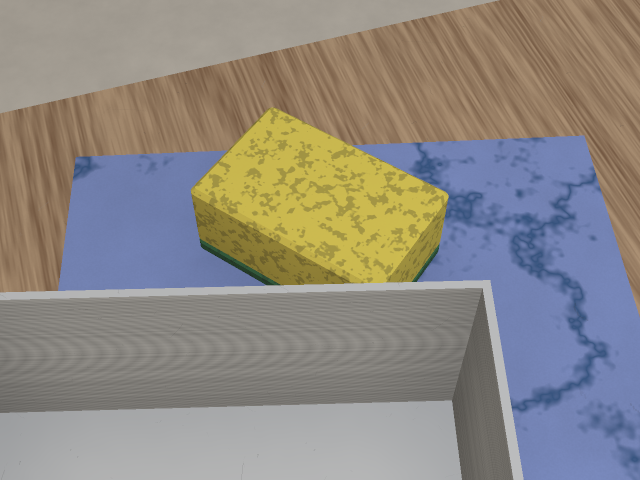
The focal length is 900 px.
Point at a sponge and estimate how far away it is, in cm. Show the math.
Location: (315, 209)
Edges: (212, 167), (423, 271)
Apparent span = √((423 − 212)² + (271 − 167)²) = 235 px
True span ≈ 9.9 cm
Distance = focal length × true span / apparent span = 900 × 9.9 / 235 = 37.9 cm
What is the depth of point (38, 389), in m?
0.335
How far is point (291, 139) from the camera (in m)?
0.382
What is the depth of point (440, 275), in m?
0.391
